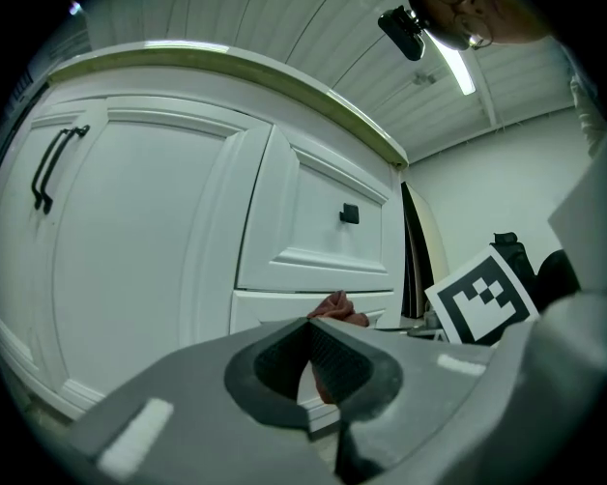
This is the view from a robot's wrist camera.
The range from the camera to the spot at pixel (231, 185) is 15 centimeters.
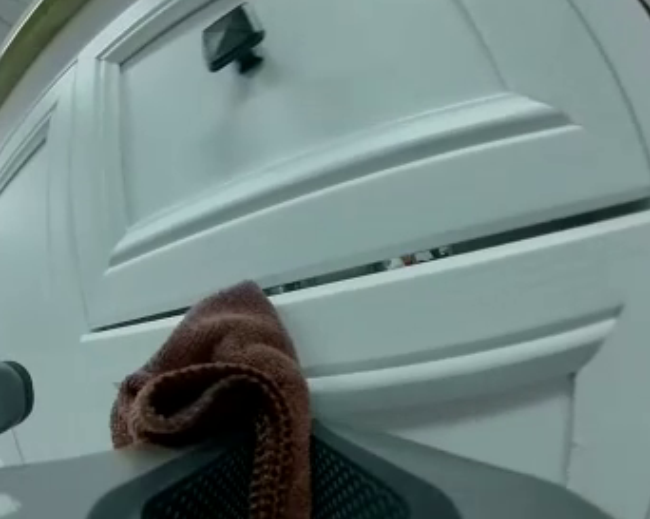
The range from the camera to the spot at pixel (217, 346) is 10 centimeters.
